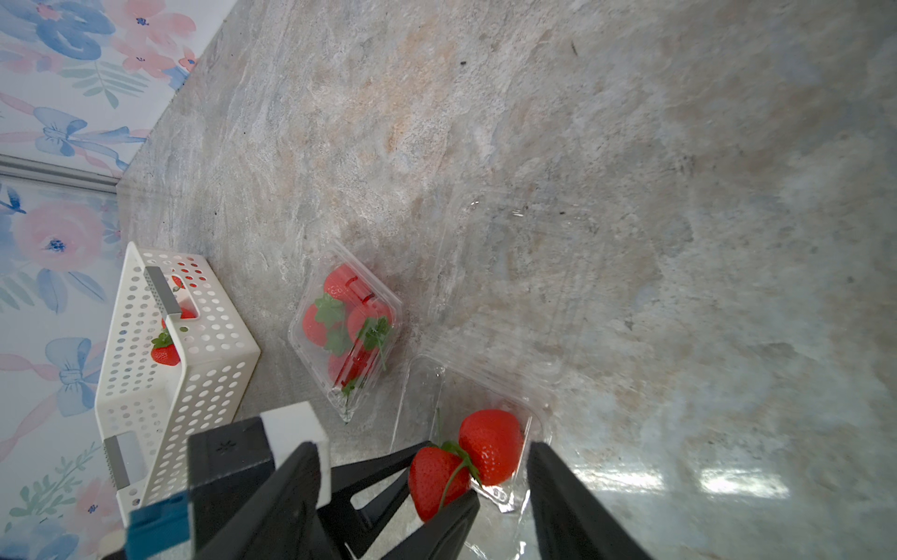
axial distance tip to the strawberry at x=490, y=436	2.7 inches
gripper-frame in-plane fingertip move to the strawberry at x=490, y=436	1.4 inches to the right and 3.0 inches down
